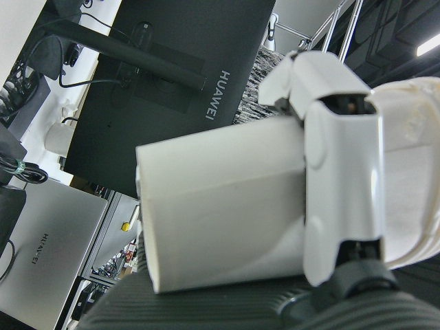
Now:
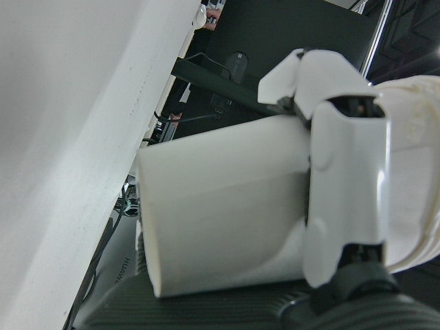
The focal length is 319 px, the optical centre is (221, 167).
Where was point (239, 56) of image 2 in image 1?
[145, 26]
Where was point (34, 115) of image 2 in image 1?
out of view
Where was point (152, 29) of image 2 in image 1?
out of view
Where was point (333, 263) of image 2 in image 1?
moved
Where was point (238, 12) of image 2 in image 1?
out of view
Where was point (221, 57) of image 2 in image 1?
[128, 27]
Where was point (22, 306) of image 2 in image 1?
out of view
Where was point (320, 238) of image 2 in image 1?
moved
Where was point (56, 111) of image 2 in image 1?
out of view
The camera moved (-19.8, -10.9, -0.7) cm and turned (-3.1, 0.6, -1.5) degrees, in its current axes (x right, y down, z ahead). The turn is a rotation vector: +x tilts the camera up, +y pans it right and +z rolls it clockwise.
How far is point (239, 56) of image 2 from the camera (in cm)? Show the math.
Match in image 1: (145, 26)
Lens distortion: small
Without the rotation = (145, 26) rotated by (3.1, -0.6, 1.5) degrees = (143, 2)
Parallax in x = 143 − 239 = -96 px
Pixels from centre = 143 − 221 = -78 px
Depth = (focal length × move right − pixels from centre × move ahead) ÷ parallax = (319 × (-19.8) − (-78) × (-0.7)) ÷ (-96) = (-6316.2 − 54.6) ÷ (-96) = -6370.8 ÷ (-96) = 66.4 cm
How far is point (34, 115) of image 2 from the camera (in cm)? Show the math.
Match in image 1: out of view, so can't triangulate
Depth by eye ≈ 13.7 cm
